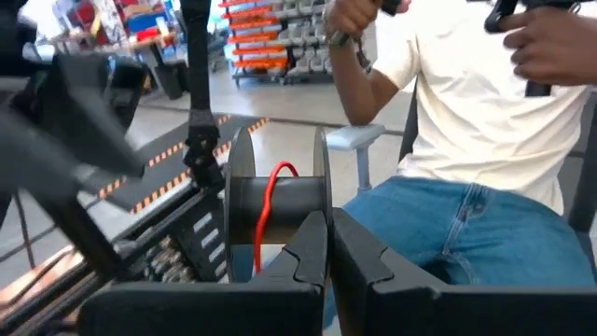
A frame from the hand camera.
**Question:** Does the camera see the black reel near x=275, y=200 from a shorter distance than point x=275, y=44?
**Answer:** yes

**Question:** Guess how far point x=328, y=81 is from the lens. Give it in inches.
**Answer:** 136.3 inches

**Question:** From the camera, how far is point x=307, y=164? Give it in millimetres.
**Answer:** 2120 millimetres

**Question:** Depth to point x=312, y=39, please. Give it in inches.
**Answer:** 128.9 inches

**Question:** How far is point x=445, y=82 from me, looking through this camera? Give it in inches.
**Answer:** 29.1 inches

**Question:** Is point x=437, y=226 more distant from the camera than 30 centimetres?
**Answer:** yes

